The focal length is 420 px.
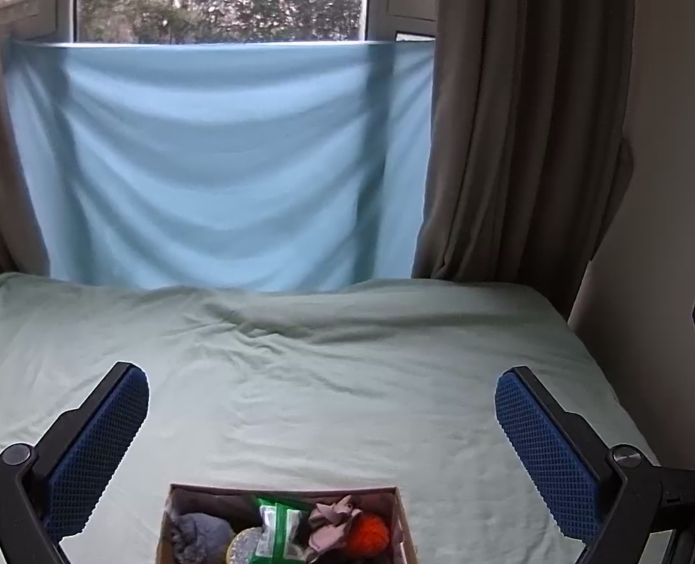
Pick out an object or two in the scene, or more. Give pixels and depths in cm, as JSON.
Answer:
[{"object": "pale green sheet", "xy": [324, 363], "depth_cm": 82.9}, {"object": "orange pompom", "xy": [368, 535], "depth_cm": 47.5}, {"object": "crumpled pinkish cloth", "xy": [334, 525], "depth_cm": 46.4}, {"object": "green-and-white packet", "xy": [281, 535], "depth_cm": 43.2}, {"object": "grey rolled sock", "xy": [201, 542], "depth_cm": 41.7}]

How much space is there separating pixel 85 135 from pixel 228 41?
0.482m

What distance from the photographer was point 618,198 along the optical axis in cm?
91.6

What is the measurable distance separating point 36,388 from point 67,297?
0.311 metres

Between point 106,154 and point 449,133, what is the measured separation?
0.912 metres

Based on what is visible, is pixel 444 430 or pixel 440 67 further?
pixel 440 67

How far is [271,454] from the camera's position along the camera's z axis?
25.19 inches

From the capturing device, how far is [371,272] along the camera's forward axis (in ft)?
4.239

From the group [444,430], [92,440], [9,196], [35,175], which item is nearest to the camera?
[92,440]

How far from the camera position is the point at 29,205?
0.944 m

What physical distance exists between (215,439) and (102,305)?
0.495 metres

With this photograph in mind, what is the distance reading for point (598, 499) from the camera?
6.5 cm

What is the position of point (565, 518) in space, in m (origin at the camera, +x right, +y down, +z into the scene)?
(0.051, 0.055, 0.074)

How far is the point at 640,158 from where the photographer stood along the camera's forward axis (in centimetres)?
82.1

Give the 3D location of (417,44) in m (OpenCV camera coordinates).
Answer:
(0.195, -0.621, 0.955)

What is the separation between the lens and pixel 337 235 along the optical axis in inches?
47.45

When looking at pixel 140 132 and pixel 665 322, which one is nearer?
pixel 665 322

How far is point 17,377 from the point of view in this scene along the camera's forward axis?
0.659m
